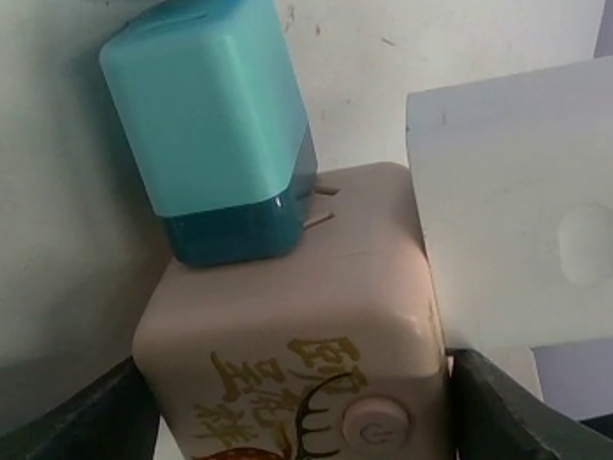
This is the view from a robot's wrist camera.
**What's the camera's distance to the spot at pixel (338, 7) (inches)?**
Approximately 8.2 in

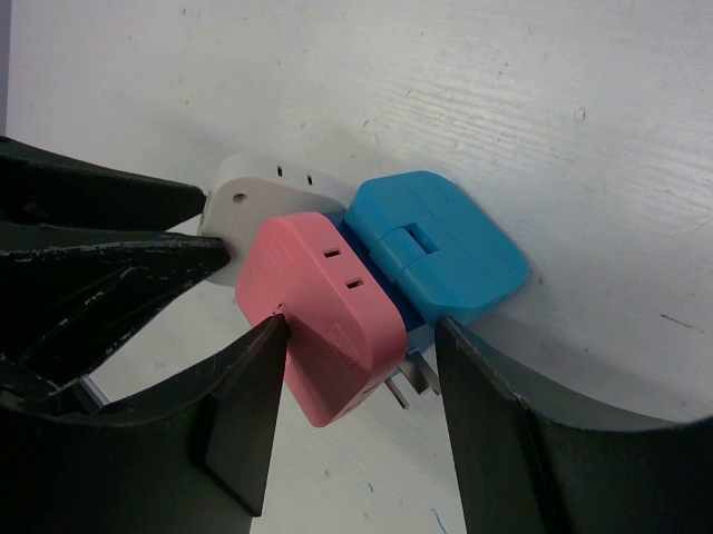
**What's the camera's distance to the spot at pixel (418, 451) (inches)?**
Approximately 8.5 in

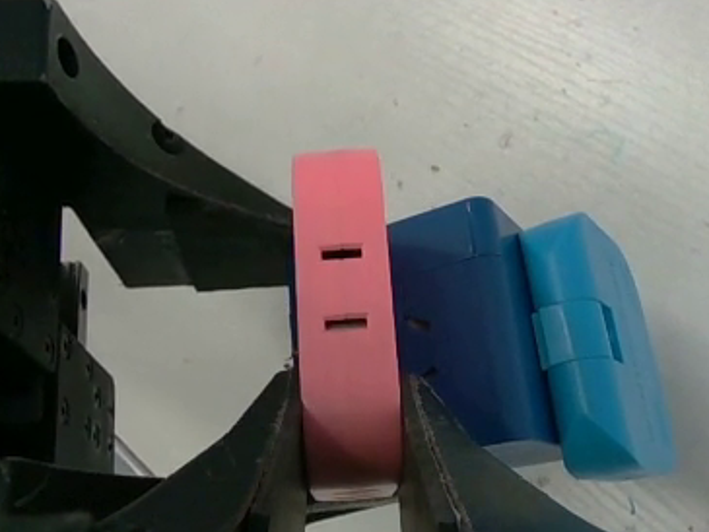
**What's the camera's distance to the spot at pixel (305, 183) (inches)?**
Approximately 5.5 in

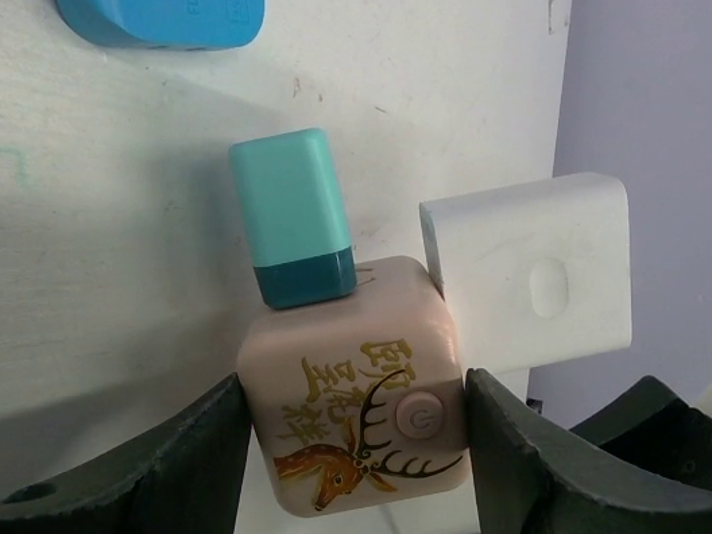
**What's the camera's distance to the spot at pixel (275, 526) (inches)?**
Approximately 8.5 in

